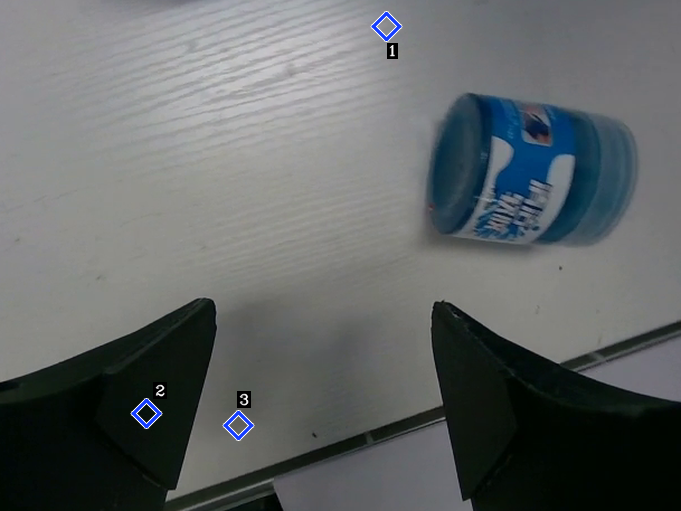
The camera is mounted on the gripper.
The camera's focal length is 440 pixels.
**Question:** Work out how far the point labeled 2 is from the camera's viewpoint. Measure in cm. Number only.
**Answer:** 10

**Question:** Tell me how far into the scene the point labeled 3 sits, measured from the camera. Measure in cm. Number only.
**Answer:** 24

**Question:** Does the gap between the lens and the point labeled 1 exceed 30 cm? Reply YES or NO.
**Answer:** NO.

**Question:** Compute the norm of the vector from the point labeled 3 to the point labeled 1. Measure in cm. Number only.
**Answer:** 22

